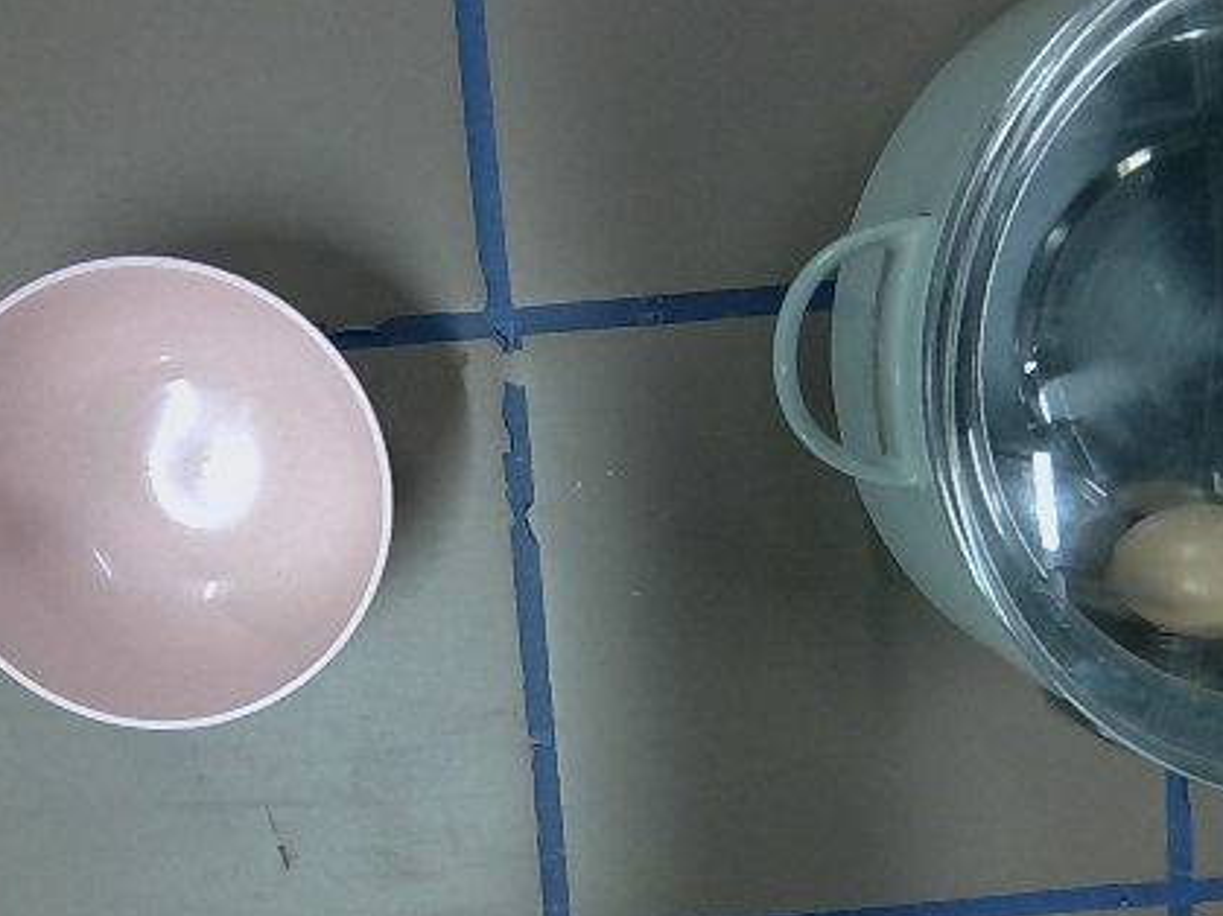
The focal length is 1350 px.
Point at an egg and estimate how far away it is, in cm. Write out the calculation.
Location: (1206, 570)
Endpoints: (1206, 506), (1206, 637)
Size in the image = 637 - 506 = 131 px
Actual size ≈ 4.1 cm
Depth = focal length · actual size / size in the image = 1350 · 4.1 / 131 = 42.3 cm
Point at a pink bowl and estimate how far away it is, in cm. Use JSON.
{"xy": [156, 476], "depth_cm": 48.1}
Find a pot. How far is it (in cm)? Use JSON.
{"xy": [1174, 264], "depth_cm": 43.3}
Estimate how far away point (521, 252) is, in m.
0.47
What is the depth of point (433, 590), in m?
0.50
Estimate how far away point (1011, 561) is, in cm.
36.0
